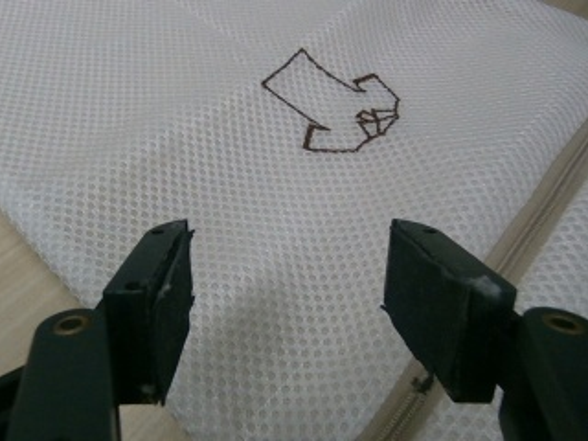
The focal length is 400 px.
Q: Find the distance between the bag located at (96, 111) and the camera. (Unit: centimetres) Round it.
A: 18
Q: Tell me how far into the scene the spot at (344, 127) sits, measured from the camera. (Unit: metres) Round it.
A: 0.19
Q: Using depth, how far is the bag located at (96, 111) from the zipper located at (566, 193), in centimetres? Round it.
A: 22
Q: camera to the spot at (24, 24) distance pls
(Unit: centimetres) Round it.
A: 21
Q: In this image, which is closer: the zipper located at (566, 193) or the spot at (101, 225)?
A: spot at (101, 225)
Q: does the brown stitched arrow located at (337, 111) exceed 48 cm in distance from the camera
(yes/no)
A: No.
